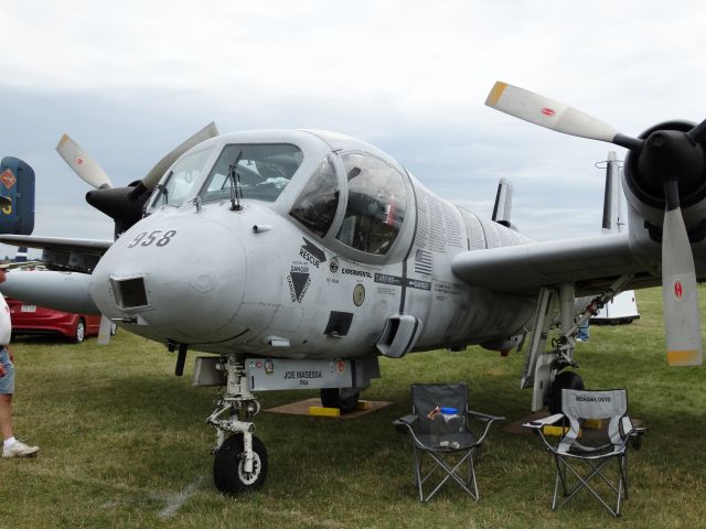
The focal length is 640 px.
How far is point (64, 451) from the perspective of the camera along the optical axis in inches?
295

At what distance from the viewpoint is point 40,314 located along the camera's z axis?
59.8 ft

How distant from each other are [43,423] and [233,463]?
15.3ft

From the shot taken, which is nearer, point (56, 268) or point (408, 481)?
point (408, 481)

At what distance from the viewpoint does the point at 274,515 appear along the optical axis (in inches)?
209

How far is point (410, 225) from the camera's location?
726cm

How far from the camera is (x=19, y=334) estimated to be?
18.7m

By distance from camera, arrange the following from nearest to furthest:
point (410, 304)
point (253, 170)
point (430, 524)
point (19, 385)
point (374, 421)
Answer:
point (430, 524)
point (253, 170)
point (410, 304)
point (374, 421)
point (19, 385)

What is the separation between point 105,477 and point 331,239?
10.9 feet

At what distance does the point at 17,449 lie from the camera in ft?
23.2

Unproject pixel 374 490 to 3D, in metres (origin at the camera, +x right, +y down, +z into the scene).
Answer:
(0.20, 2.15, 6.09)

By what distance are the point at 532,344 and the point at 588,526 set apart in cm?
399

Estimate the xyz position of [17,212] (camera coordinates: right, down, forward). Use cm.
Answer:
(-1074, -167, 2056)

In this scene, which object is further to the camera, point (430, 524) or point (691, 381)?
point (691, 381)

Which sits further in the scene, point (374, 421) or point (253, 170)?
point (374, 421)

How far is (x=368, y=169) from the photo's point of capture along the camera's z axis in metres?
6.71

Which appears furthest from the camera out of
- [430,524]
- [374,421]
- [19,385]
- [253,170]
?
[19,385]

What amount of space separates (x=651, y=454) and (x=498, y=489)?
2.49 meters

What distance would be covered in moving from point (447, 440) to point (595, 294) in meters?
6.00

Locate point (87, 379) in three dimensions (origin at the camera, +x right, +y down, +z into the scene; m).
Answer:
(-5.42, 2.36, 13.15)

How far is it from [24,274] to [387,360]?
943cm

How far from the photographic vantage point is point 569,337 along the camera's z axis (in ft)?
29.8

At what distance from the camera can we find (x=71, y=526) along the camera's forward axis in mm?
5125
